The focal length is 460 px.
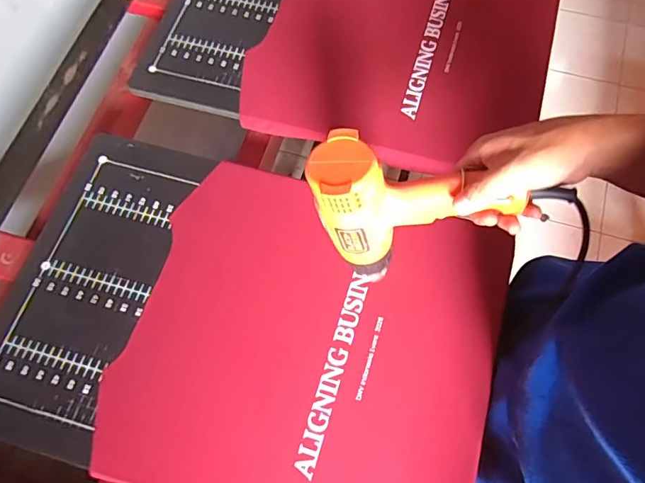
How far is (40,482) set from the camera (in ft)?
2.169

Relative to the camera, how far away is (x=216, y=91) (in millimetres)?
707

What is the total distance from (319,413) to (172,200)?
13.40 inches

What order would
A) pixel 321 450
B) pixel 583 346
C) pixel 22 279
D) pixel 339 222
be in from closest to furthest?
pixel 583 346 → pixel 339 222 → pixel 321 450 → pixel 22 279

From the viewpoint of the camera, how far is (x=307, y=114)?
0.670m

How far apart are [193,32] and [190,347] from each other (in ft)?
1.636

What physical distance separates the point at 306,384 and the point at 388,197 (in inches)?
10.17

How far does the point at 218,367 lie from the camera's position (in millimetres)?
560

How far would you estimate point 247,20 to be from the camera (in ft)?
2.492

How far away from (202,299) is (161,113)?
0.319 metres

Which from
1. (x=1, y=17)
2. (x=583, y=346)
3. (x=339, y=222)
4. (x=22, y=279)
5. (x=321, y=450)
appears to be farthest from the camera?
(x=1, y=17)

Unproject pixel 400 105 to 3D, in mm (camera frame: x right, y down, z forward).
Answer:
(116, -201, 672)

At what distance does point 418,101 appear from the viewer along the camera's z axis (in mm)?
674

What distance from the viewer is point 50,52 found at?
2.558ft

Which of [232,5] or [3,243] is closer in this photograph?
[3,243]

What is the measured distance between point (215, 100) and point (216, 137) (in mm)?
62

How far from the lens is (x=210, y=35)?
0.761 metres

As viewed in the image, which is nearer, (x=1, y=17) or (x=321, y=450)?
(x=321, y=450)

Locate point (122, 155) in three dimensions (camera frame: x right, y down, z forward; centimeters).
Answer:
(-27.8, -12.1, 68.3)

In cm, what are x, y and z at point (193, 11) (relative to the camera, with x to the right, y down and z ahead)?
(-20.5, -37.2, 77.2)

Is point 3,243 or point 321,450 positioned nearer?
point 321,450

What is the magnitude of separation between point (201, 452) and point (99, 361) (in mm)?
167

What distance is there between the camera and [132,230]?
2.079ft
